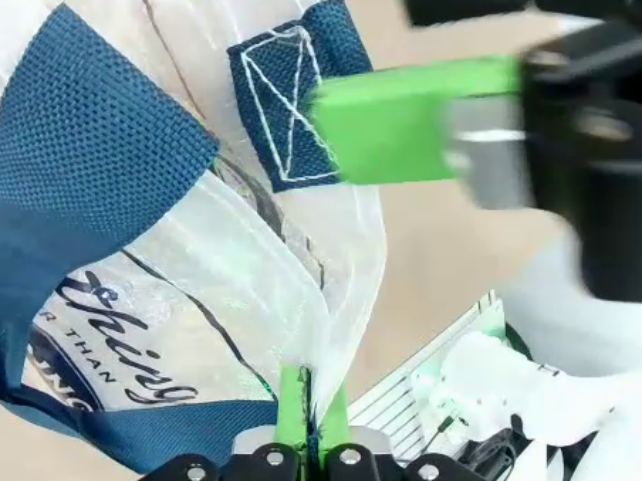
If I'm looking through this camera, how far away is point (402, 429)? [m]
About 0.695 m from the camera.
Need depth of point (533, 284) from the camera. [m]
Depth: 0.775 m.
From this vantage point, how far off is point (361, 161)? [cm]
8.0 cm, roughly.
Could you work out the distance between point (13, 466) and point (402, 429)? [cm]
Best guess: 52.0 cm.
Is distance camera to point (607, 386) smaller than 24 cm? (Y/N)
N.
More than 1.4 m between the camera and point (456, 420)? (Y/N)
N.
